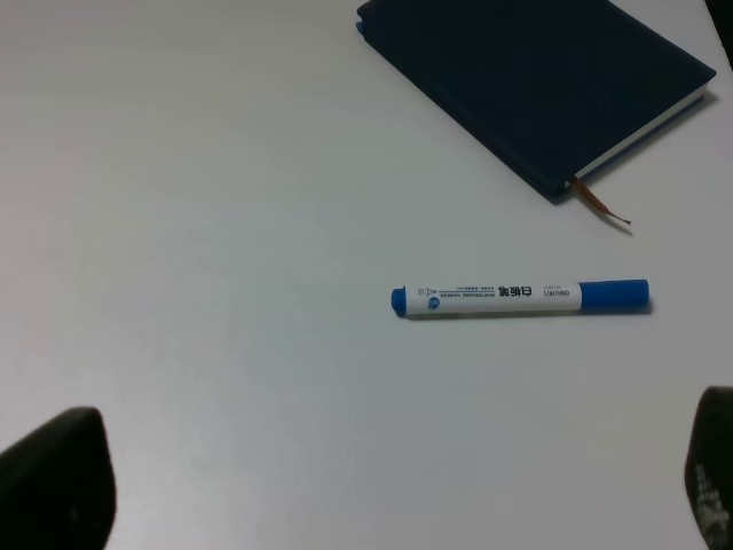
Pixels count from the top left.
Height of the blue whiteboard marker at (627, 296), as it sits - 1.6 cm
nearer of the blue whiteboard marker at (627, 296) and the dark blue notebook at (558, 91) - The blue whiteboard marker
